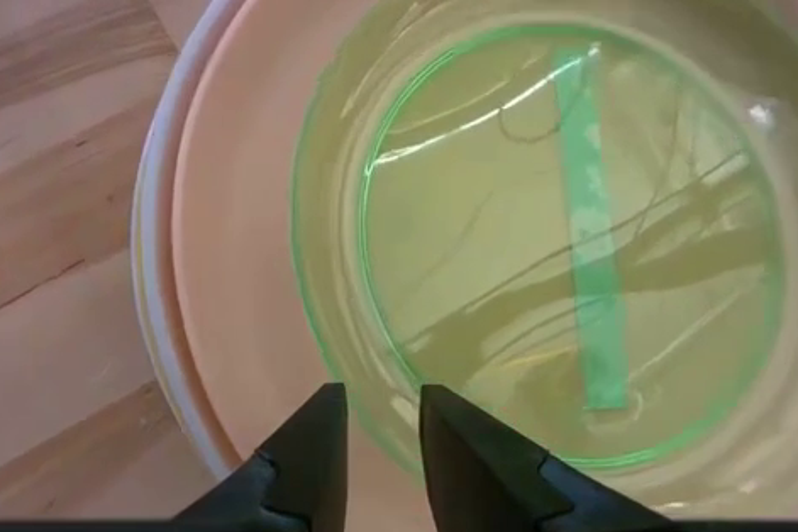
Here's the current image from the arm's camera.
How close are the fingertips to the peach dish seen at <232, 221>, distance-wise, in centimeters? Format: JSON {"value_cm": 5.4}
